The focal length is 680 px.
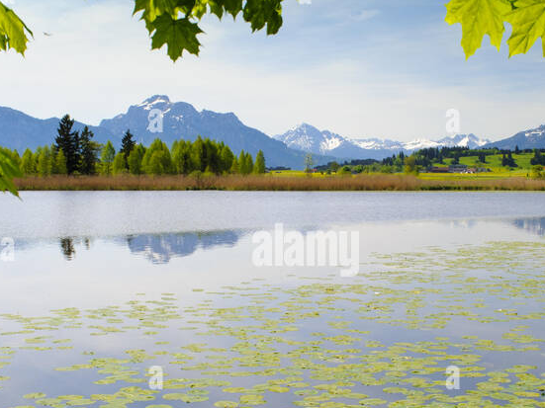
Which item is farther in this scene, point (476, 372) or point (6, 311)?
point (6, 311)

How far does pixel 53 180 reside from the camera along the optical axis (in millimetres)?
44693

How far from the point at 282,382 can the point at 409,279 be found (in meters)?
5.56

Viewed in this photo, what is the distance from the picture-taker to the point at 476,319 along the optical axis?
755 centimetres

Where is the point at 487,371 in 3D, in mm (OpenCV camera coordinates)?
(1849, 1447, 5633)

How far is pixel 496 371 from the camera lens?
18.5 ft

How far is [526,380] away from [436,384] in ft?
2.51

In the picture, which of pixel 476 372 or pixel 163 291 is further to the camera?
pixel 163 291

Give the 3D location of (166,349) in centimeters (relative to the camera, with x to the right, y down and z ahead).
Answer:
(-103, 143, 655)

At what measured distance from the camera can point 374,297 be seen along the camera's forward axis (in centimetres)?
903

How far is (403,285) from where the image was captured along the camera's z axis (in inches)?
391

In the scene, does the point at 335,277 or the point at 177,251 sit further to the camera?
the point at 177,251

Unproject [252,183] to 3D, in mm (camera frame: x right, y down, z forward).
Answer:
(-1318, -1280, 48012)

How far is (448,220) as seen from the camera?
2358 centimetres

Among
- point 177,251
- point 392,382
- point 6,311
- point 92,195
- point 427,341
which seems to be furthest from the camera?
point 92,195

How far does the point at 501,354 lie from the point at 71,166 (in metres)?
51.8

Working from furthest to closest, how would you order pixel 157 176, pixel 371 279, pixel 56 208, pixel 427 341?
pixel 157 176 > pixel 56 208 > pixel 371 279 > pixel 427 341

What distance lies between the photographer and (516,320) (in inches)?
294

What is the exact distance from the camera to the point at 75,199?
118 feet

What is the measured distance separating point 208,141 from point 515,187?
82.8 feet

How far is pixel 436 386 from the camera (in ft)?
17.2

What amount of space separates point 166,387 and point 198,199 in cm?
3255

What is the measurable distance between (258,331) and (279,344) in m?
0.59
